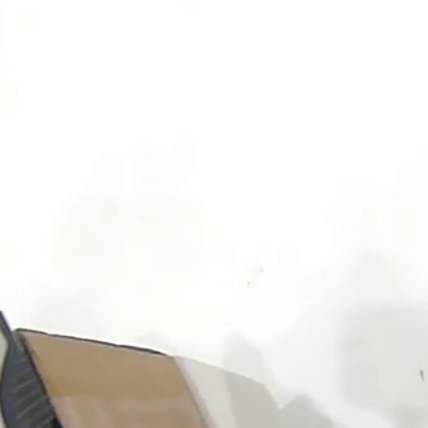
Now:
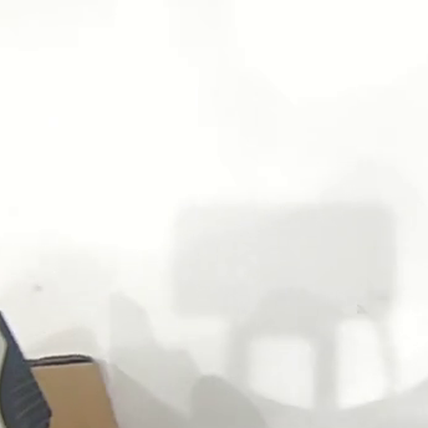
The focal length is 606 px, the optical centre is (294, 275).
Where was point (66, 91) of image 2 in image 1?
[40, 217]
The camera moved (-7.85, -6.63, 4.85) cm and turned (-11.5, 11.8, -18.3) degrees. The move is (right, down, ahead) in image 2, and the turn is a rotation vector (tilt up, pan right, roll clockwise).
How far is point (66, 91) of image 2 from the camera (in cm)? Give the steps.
Match in image 1: (40, 217)
Lens distortion: too large to triangulate
Depth ~ 19.2 cm
